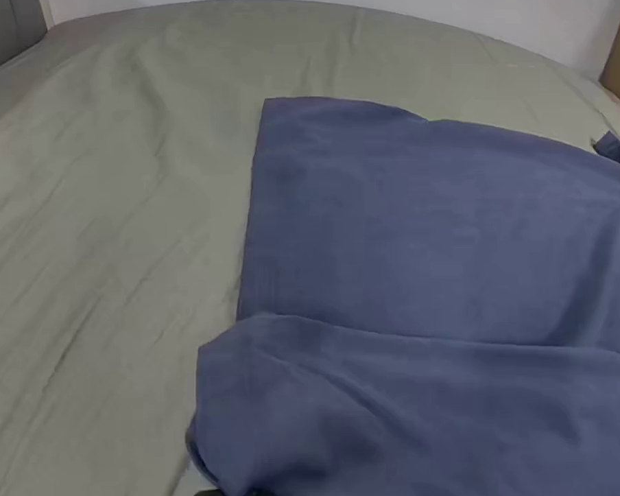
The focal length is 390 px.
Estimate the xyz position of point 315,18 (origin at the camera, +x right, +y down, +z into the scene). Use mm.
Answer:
(28, -436, 678)

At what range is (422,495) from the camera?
131 mm

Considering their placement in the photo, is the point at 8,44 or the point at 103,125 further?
the point at 8,44

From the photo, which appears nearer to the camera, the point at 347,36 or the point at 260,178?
the point at 260,178

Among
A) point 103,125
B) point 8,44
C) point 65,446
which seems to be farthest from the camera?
point 8,44

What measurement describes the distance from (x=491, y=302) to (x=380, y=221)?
8.6 cm

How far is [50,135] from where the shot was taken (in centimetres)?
31.5

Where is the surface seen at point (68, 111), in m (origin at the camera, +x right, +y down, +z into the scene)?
(-0.244, -0.160, 0.352)

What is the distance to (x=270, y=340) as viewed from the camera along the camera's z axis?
0.17 metres

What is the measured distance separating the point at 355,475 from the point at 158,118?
33.2 cm

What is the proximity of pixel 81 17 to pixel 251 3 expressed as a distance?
420 mm

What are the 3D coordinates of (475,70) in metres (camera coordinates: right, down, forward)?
(0.273, -0.294, 0.575)

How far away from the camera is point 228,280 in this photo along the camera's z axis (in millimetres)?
209

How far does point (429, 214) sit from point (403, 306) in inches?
3.55

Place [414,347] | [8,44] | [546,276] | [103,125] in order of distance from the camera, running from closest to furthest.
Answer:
[414,347], [546,276], [103,125], [8,44]

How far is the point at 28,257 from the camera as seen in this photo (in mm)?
206

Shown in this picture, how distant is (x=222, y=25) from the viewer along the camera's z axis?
1.970 feet

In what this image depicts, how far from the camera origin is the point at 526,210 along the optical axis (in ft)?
0.98

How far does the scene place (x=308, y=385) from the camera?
0.509 ft

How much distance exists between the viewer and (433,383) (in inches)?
6.59

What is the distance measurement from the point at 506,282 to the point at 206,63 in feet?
1.34

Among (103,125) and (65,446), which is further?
(103,125)

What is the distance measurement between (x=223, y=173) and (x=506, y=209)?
219mm
